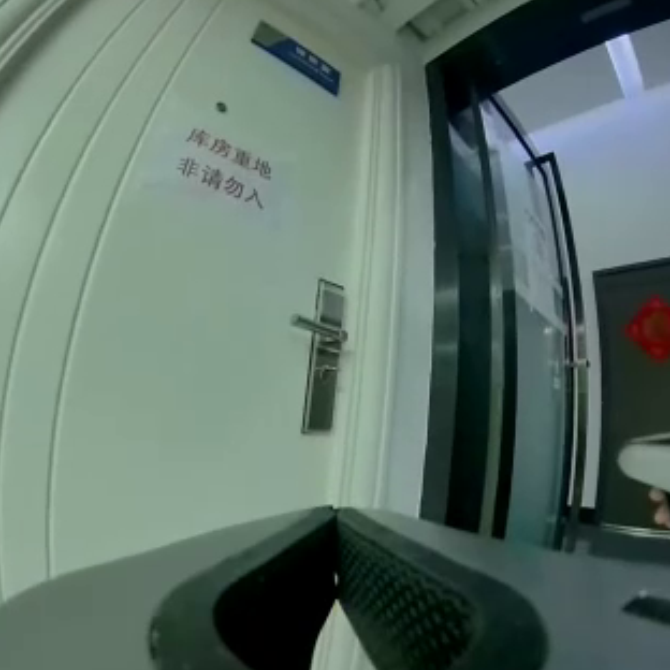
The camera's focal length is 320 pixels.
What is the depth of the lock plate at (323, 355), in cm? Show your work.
Real span: about 32.7 cm
Edge pixels: (317, 286), (325, 432)
Apparent span = sqrt((325 - 317)^2 + (432 - 286)^2) = 146 px
Distance = focal length * real span / apparent span = 320 * 32.7 / 146 = 71.7 cm
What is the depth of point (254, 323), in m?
0.62
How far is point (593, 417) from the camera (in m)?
2.95
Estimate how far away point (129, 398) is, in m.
0.46
